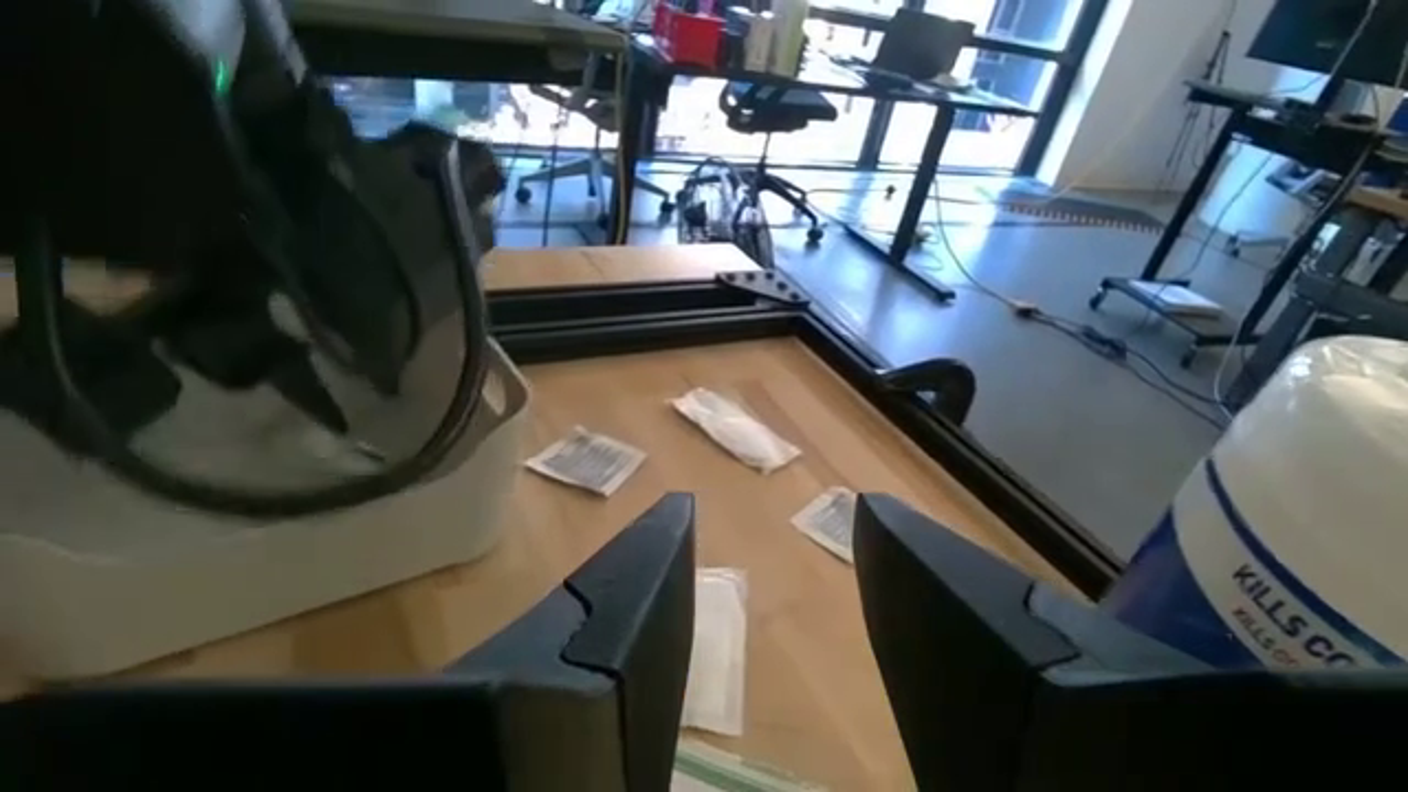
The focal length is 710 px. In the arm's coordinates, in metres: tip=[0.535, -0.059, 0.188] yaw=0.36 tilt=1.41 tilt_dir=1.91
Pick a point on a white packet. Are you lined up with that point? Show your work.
White packet: pixel (764, 452)
Going straight down, the gripper lands: below the picture
Offset right in the picture ≈ 0.043 m
Offset up in the picture ≈ 0.287 m
Picture right, in the arm's axes = (cos(yaw), sin(yaw)) = (cos(0.36), sin(0.36)) = (0.936, 0.352)
Picture up, in the arm's axes = (-sin(yaw), cos(yaw)) = (-0.352, 0.936)
Move = offset right · picture right + offset up · picture up = 0.043 · (0.936, 0.352) + 0.287 · (-0.352, 0.936) = (-0.061, 0.284) m
Target = tip + move = (0.535, -0.059) + (-0.061, 0.284) = (0.474, 0.225) m
Distance to move = √((-0.061)² + 0.284²) = 0.290 m
Lined up (within 0.02 m)? 0.290 ≥ 0.02, so no
